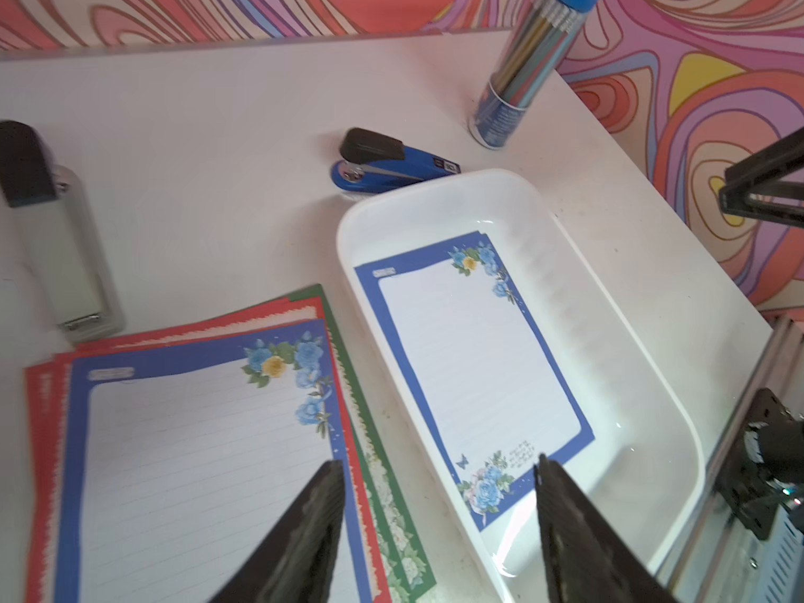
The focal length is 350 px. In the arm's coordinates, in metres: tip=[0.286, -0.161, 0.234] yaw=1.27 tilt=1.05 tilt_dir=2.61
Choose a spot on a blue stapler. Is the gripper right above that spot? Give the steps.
Blue stapler: at (377, 166)
Going straight down, the gripper lands at: (334, 497)
Error right in the image ≈ -0.002 m
Error up in the image ≈ 0.293 m
Image right, in the arm's axes = (cos(yaw), sin(yaw)) = (cos(1.27), sin(1.27)) = (0.296, 0.955)
Image up, in the arm's axes = (-sin(yaw), cos(yaw)) = (-0.955, 0.296)
Move = error right * image right + error up * image up = -0.002 * (0.296, 0.955) + 0.293 * (-0.955, 0.296) = (-0.280, 0.085) m
New position = tip + move = (0.286, -0.161) + (-0.280, 0.085) = (0.006, -0.076) m
Distance to move = sqrt((-0.280)^2 + 0.085^2) = 0.293 m
Lined up (within 0.02 m)? 0.293 >= 0.02, so no
